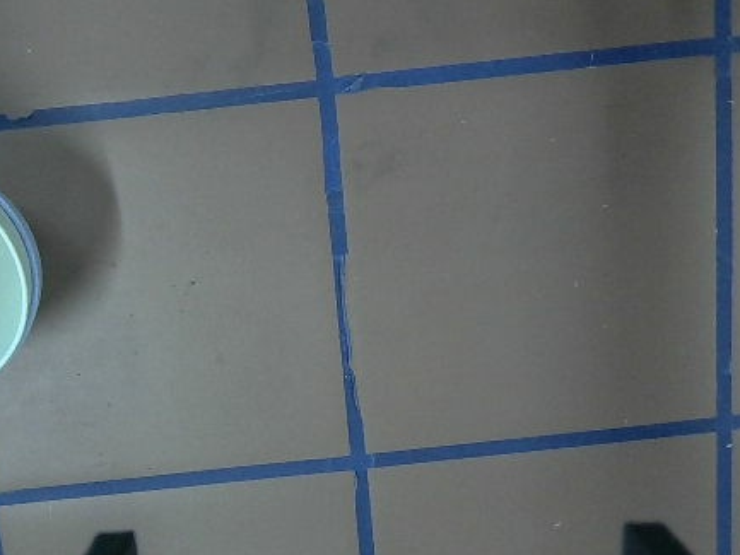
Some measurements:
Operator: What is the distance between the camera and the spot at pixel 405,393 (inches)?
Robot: Approximately 20.2 inches
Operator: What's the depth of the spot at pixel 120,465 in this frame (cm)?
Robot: Approximately 50.9 centimeters
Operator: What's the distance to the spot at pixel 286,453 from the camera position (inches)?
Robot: Approximately 20.3 inches
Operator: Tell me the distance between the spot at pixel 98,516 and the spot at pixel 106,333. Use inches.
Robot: Approximately 4.9 inches
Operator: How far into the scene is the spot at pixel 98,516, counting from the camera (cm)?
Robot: Approximately 51.6 centimeters
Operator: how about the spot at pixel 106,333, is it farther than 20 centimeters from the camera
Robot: Yes
